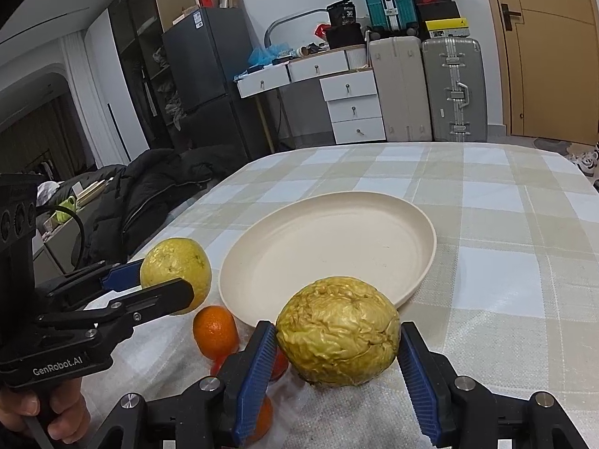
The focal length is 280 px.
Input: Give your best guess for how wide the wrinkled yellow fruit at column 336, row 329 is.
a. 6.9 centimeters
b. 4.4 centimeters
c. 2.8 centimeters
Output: b. 4.4 centimeters
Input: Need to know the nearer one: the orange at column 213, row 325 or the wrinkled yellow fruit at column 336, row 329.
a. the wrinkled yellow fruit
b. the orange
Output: a. the wrinkled yellow fruit
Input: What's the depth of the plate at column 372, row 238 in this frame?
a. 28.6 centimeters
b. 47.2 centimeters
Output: a. 28.6 centimeters
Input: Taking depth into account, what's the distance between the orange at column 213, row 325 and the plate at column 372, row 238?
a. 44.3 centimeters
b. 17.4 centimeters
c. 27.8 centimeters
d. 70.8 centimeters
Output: b. 17.4 centimeters
